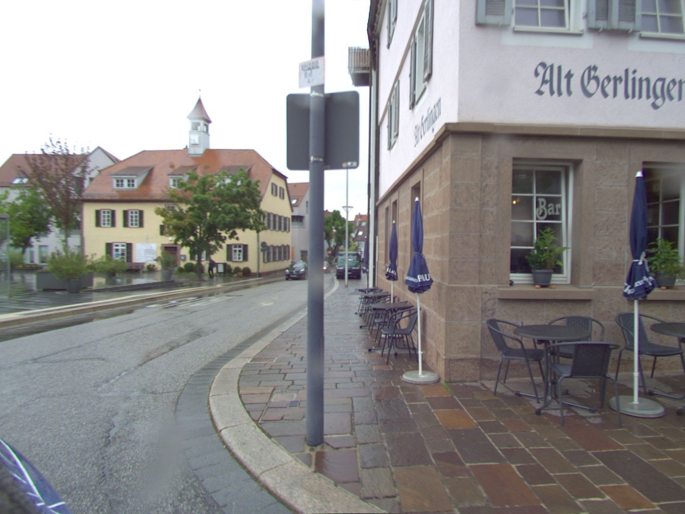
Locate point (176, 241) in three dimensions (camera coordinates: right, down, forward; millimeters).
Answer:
(-12486, -1119, 32677)

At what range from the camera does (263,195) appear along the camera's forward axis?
39.6 meters

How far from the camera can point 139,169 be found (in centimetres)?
4440

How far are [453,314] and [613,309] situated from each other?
1.90 meters

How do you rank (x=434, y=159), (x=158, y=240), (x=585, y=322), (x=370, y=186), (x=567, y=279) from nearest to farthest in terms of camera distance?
(x=585, y=322)
(x=567, y=279)
(x=434, y=159)
(x=370, y=186)
(x=158, y=240)

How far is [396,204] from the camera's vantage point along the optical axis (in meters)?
9.58

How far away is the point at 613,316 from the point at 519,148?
7.16ft

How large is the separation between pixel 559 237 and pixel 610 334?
1255 mm

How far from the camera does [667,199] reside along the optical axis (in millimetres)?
5520

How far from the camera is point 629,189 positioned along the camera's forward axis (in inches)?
190

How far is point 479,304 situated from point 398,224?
5.41 meters

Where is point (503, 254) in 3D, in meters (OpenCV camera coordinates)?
(1.84, -0.03, 4.81)

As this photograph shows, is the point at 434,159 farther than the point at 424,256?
No

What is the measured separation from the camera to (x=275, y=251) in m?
43.7

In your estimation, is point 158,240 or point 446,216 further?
point 158,240

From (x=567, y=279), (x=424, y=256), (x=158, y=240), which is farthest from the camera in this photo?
(x=158, y=240)

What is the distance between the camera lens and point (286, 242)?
160ft

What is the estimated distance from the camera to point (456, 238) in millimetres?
4786

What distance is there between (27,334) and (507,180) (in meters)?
12.0

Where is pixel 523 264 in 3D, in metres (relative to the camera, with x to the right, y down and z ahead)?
(2.23, 0.08, 5.16)

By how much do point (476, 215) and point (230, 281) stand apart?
3470 centimetres

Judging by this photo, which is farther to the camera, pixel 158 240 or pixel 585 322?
pixel 158 240

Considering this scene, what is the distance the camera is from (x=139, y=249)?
4034 centimetres
